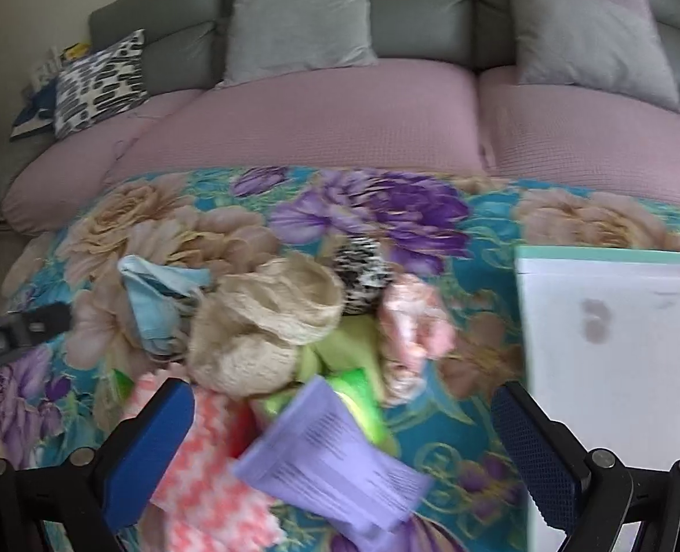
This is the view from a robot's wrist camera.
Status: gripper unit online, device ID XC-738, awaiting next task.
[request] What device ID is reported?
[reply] XC-738
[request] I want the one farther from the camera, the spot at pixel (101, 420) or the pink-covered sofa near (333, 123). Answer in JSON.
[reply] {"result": "pink-covered sofa near (333, 123)"}
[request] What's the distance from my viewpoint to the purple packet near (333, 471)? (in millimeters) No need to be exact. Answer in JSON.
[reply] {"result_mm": 149}
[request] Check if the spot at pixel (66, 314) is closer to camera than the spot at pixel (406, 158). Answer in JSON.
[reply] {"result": true}
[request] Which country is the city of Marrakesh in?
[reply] Marrakesh is in Morocco.
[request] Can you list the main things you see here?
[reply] Sofa, cushions, floral cloth, purple packet, crumpled fabrics, white board
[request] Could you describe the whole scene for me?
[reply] A bright floral cloth is spread out in front of a sofa with a pinkish cover and several cushions. A small heap of crumpled fabrics and packets sits on it, with a whitish board to the right. Dark gripper fingers with blue pads reach in from the bottom.
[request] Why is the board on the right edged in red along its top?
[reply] The strip along the top of that board is actually green, not red.
